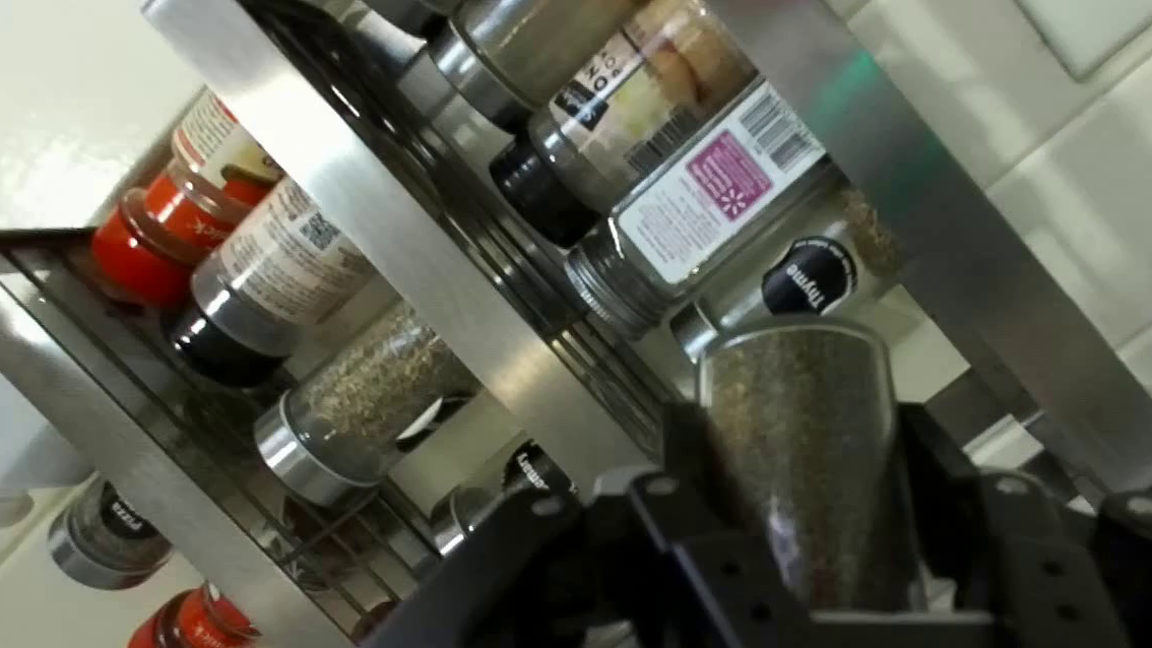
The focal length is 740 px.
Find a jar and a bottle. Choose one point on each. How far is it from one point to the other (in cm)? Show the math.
Jar: at (374, 402), depth ≈ 24.2 cm
Bottle: at (667, 72), depth ≈ 24.5 cm
Difference in the image plane ≈ 14.5 cm
Depth difference = 24.5 − 24.2 = 0.3 cm
Distance = √(difference in the image plane² + depth difference²) = √(14.5² + 0.3²) = 14.5 cm
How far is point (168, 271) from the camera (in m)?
0.28
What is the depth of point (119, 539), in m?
0.30
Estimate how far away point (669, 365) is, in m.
0.31
